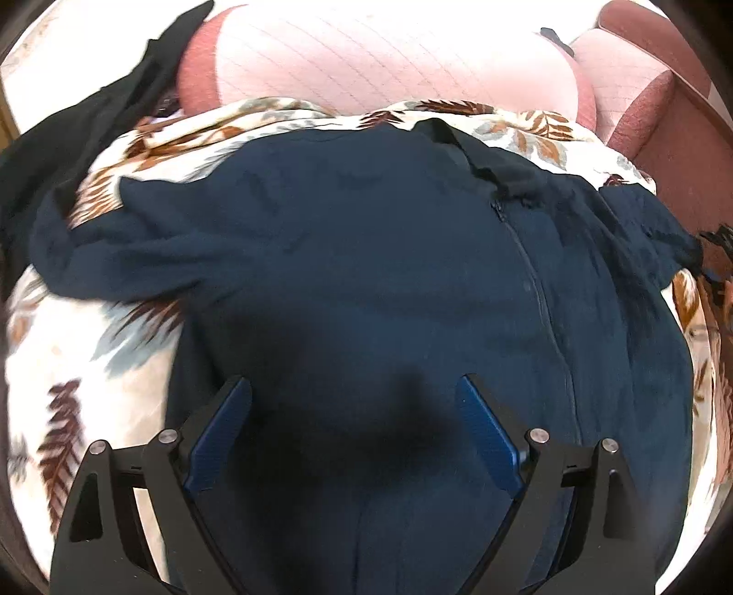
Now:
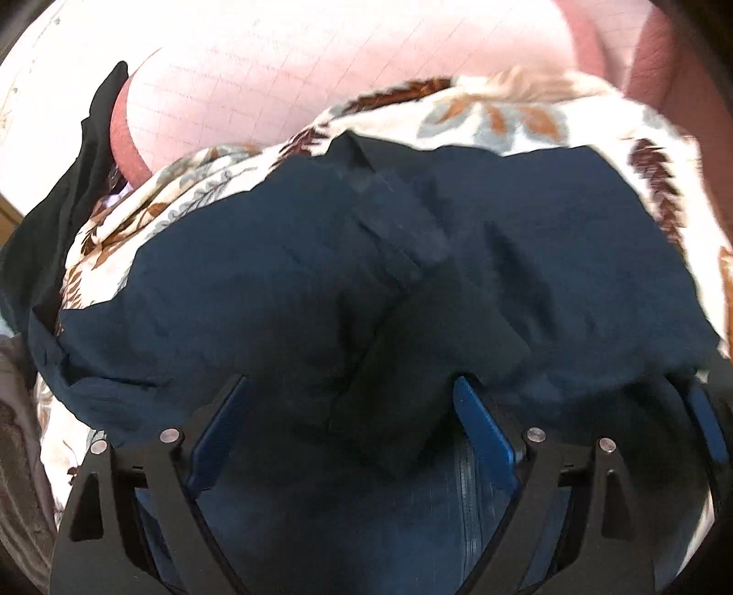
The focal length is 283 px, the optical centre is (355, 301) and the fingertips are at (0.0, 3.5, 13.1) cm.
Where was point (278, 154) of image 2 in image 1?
[359, 121]
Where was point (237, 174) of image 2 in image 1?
[322, 124]
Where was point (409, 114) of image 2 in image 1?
[466, 123]
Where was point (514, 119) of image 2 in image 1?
[533, 143]
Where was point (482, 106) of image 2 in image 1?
[514, 131]
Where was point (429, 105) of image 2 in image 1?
[479, 121]
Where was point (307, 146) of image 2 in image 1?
[388, 121]
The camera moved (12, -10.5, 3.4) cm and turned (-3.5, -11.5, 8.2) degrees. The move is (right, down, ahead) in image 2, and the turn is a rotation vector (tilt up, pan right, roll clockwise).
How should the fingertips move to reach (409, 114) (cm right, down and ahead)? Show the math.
Match in image 1: (466, 123)
Lens distortion: too large to triangulate
Depth ≈ 23.2 cm
Right of the camera ≈ 5.4 cm
Down from the camera ≈ -18.5 cm
Offset = (right, down, depth) - fingertips = (5.4, -18.5, 23.2) - (0.0, 3.5, 13.1) = (5.4, -22.0, 10.1) cm
If I closed now, would that point be between the fingertips? no
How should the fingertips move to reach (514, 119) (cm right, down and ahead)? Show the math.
Match in image 1: (533, 143)
Lens distortion: too large to triangulate
Depth ≈ 19.7 cm
Right of the camera ≈ 15.2 cm
Down from the camera ≈ -17.5 cm
Offset = (right, down, depth) - fingertips = (15.2, -17.5, 19.7) - (0.0, 3.5, 13.1) = (15.2, -21.0, 6.6) cm
If I closed now, would that point be between the fingertips? no
